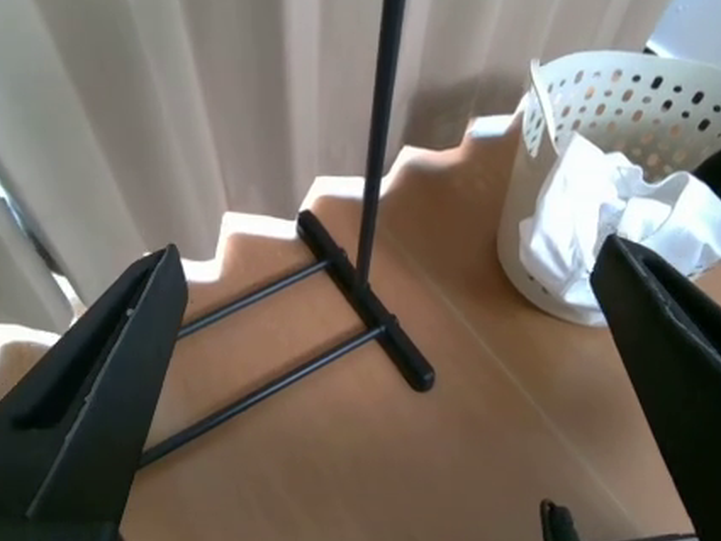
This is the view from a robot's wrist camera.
For this image, determine the depth of the point at column 199, row 107. (Unit: m) Just the number.
=> 0.820
For this image, determine the depth of the point at column 504, row 138. (Unit: m) Just the number.
=> 1.284
For this image, determine the depth of the point at column 506, row 509. (Unit: m) Just the number.
=> 0.797
For this image, determine the depth of the point at column 489, row 63. (Unit: m) Just the number.
=> 1.100
For this image, determine the depth of the point at column 431, row 182. (Unit: m) Just the number.
=> 1.183
For this image, determine the depth of the point at column 691, row 219. (Unit: m) Just the number.
=> 0.684
How far from the point at column 489, row 63 is the point at column 691, row 219 (m)? Just the number.
=> 0.561
